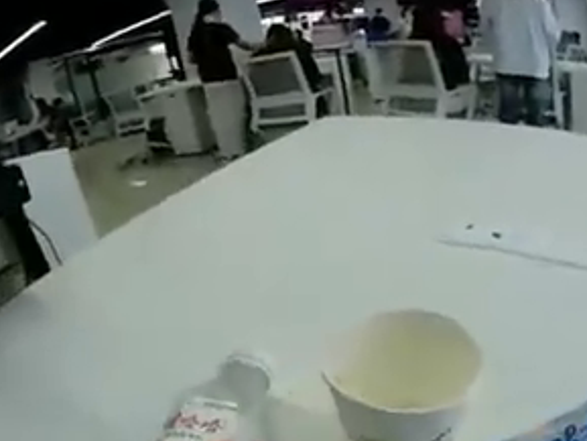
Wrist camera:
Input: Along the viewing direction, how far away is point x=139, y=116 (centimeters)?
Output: 457.6 cm.
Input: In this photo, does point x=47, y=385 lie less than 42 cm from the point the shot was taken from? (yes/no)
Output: Yes.
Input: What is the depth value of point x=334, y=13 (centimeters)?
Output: 327.7 cm.
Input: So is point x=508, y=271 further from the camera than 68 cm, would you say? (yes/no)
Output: No.
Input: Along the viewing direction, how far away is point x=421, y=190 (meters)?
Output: 0.564 m.
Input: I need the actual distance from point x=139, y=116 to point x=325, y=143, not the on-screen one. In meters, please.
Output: 4.249 m.
